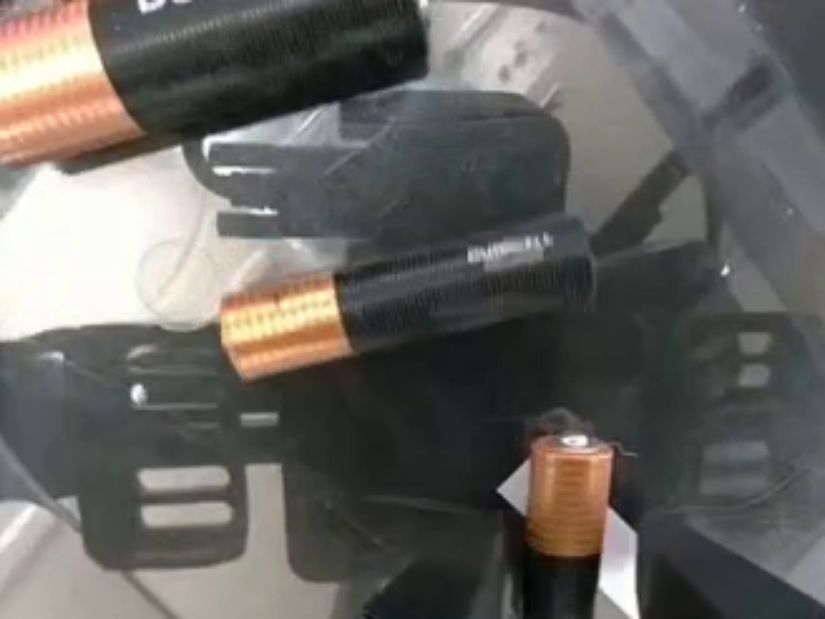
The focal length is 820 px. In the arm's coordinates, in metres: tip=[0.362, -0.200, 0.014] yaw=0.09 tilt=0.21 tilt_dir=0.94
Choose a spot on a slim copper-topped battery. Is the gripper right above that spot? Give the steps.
Slim copper-topped battery: at (559, 582)
Spot straight below the gripper: (565, 550)
Offset right in the image: about -0.003 m
Offset up in the image: about -0.001 m
Image right, in the arm's axes = (cos(yaw), sin(yaw)) = (cos(0.09), sin(0.09)) = (0.996, 0.090)
Image up, in the arm's axes = (-sin(yaw), cos(yaw)) = (-0.090, 0.996)
Move = offset right * image right + offset up * image up = -0.003 * (0.996, 0.090) + (-0.001) * (-0.090, 0.996) = (-0.003, -0.001) m
Target = tip + move = (0.362, -0.200) + (-0.003, -0.001) = (0.359, -0.201) m
Length of the move = sqrt((-0.003)^2 + (-0.001)^2) = 0.003 m
Lined up (within 0.02 m)? 0.003 < 0.02, so yes
